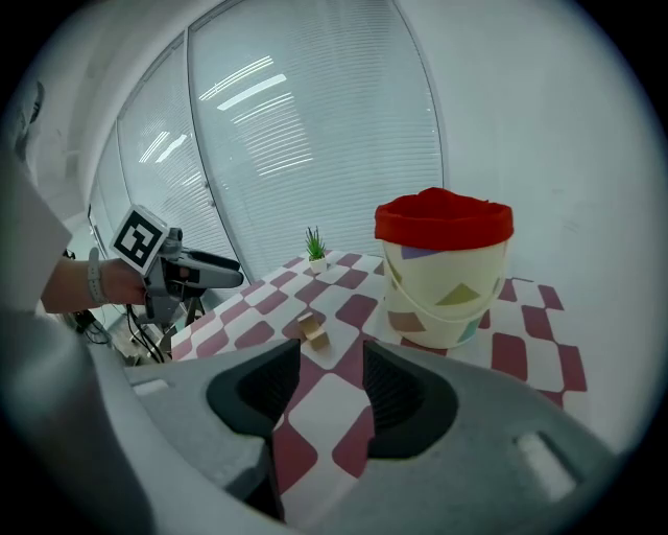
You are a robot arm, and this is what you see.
Q: What's the spatial distance between the little potted plant at column 313, row 251 and the spot at column 291, row 180?
A: 15.4 inches
Q: Check the photo: how much farther is the spot at column 349, row 176 than the spot at column 409, row 385?
A: 21.1 inches
Q: Which of these two is further from the camera: the little potted plant at column 313, row 251, the spot at column 266, row 210?
A: the spot at column 266, row 210
Q: Let me know whether the spot at column 255, row 187 is farther from the camera than 60 inches. Yes or no?
A: no
Q: What's the distance to the spot at column 192, row 191 from the camera position?
A: 26.0 inches
Q: Which lies at the greater depth: the spot at column 291, row 180 or the spot at column 291, row 351?
A: the spot at column 291, row 180
Q: dist the spot at column 291, row 351 to the spot at column 409, row 385?
A: 3.0 inches
